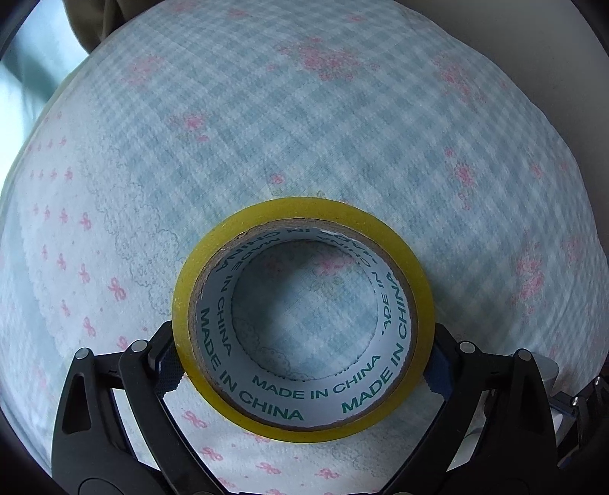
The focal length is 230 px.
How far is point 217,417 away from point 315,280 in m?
0.108

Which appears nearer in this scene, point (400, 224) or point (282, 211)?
point (282, 211)

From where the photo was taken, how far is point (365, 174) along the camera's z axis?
0.114 meters

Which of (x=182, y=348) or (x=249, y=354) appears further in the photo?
(x=249, y=354)

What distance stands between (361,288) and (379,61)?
14.5cm

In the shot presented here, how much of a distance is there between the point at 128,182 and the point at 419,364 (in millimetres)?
190

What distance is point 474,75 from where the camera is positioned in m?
0.121

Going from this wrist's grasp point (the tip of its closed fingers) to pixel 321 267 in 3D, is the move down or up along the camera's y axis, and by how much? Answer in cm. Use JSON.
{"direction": "up", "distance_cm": 1.8}

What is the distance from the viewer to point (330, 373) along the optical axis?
0.107 m

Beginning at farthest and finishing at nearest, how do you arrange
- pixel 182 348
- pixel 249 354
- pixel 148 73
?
pixel 148 73, pixel 249 354, pixel 182 348

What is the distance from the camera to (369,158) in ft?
0.375

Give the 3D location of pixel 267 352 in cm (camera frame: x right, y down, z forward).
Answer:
(-1.9, 6.1, 10.9)

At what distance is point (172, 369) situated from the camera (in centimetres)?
7.1

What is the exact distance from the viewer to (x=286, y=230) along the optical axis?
0.085 m

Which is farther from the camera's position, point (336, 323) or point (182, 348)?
point (336, 323)

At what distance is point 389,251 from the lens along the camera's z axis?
8.0 centimetres

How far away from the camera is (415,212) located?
4.37 inches

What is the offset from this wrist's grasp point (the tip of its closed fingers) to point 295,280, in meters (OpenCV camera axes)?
(-0.004, -0.012, -0.019)

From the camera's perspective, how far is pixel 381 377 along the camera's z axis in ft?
0.270

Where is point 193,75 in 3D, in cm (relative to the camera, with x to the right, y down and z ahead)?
(-8.0, -11.2, 12.6)

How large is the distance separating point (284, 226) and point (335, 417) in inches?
3.23

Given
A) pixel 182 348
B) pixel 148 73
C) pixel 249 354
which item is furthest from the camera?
pixel 148 73

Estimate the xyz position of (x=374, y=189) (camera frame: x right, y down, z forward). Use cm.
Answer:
(3.5, -2.2, 11.3)

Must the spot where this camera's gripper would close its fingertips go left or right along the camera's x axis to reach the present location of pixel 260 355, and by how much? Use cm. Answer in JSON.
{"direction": "left", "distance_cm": 2.2}

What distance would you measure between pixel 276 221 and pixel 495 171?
0.468 ft

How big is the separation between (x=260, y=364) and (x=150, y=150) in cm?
14.6

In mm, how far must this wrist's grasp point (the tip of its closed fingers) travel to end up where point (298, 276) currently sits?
24
